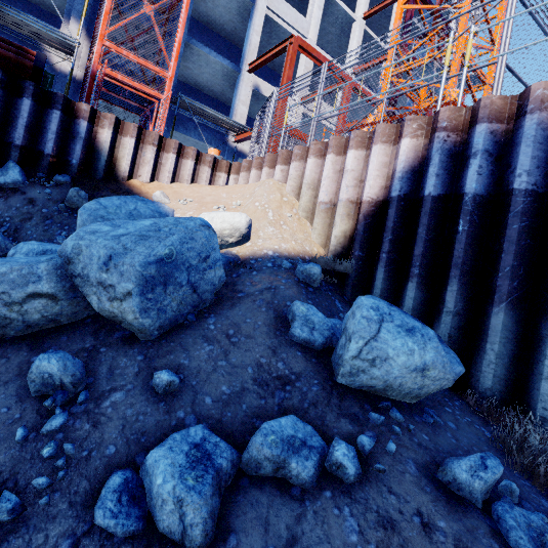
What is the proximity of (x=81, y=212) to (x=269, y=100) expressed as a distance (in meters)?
7.67

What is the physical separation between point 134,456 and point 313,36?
948 inches

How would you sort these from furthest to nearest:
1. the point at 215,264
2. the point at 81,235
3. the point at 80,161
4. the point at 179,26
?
the point at 179,26 > the point at 80,161 > the point at 215,264 > the point at 81,235

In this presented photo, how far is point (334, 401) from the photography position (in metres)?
2.70

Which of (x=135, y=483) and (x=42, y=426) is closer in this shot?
(x=135, y=483)

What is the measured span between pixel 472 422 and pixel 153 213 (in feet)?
15.8

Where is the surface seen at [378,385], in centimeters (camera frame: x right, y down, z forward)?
(82, 87, 271)

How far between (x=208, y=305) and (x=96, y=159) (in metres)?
5.29

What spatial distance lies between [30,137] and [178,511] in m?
7.25

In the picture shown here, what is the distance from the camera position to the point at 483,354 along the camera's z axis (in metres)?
3.82

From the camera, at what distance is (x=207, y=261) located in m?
3.54

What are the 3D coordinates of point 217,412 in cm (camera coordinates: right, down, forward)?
(-43, 103, 251)

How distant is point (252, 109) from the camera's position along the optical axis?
2122 centimetres

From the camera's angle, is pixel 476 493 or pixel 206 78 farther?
pixel 206 78

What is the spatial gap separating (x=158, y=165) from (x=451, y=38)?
6.25 metres

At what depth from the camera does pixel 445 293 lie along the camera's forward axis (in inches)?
166

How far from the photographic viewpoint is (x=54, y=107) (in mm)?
6135

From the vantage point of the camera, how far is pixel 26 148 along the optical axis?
6.02 m

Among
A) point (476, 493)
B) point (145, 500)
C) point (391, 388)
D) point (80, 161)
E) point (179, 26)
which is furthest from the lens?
point (179, 26)

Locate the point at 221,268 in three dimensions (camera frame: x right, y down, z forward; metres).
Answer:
(-0.61, -0.07, 3.75)

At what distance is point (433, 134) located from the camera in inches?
180

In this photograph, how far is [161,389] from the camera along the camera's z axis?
252 cm

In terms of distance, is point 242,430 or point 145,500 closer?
point 145,500
